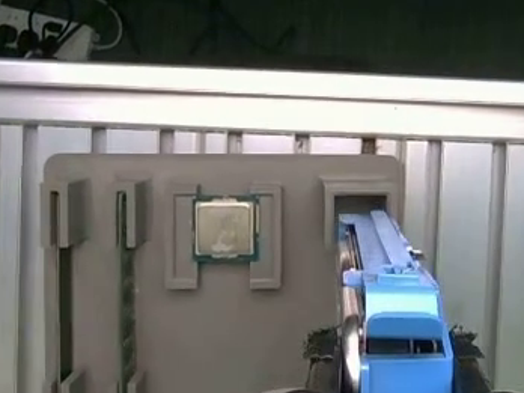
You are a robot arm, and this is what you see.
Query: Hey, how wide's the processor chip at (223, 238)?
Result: Maybe 3.5 cm.
